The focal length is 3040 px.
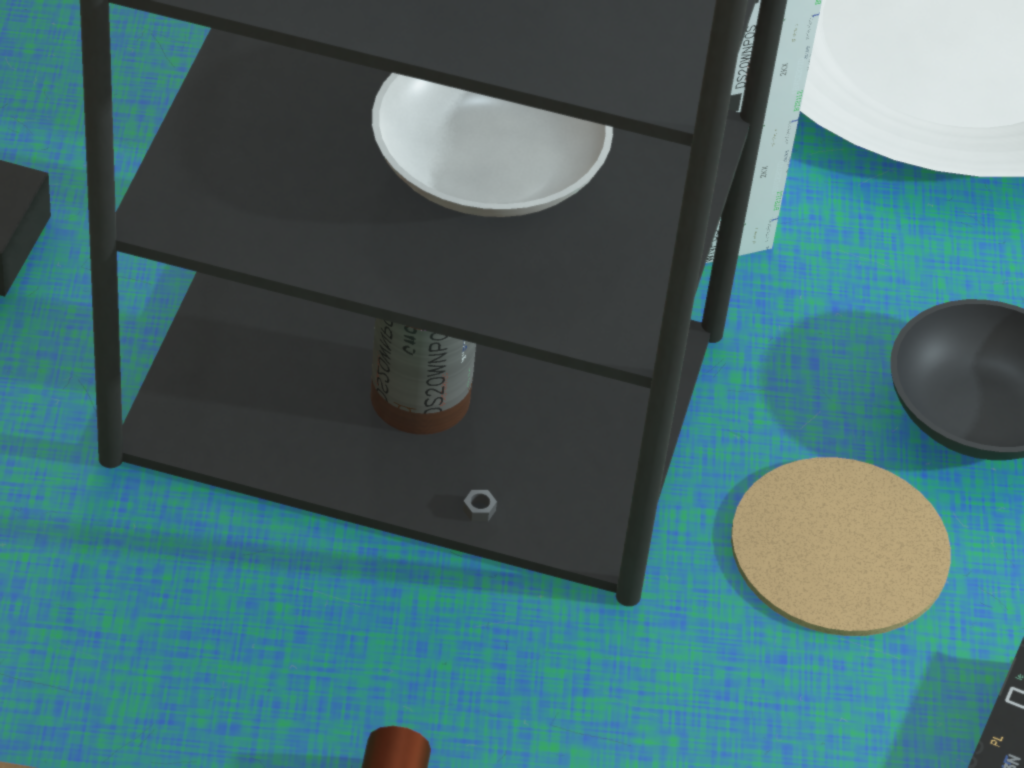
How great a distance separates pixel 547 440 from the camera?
1.390m

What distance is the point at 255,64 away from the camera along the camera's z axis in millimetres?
1338

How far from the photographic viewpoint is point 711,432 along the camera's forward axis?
1.410 meters

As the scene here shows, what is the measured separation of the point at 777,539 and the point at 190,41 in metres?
0.421

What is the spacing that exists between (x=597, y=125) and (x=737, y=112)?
0.075m

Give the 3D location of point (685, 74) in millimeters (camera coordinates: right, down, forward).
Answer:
(66, -117, 1152)

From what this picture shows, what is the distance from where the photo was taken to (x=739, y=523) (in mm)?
1370

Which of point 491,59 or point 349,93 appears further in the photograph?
point 349,93

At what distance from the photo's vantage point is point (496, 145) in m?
1.311

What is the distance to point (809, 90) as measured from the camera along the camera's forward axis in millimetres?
1545

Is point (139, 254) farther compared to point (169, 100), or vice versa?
point (169, 100)

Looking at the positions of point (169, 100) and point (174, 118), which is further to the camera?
point (169, 100)

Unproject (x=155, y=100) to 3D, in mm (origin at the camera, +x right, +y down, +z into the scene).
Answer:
(-179, -142, 1526)

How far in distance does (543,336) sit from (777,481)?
190 mm

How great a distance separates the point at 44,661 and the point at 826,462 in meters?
0.368

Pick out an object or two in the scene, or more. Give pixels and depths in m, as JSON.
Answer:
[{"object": "coaster", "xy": [840, 546], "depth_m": 1.366}, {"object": "bowl", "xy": [965, 376], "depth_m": 1.439}]

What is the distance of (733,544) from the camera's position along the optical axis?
136.2 cm

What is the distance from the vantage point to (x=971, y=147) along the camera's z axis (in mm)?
1532
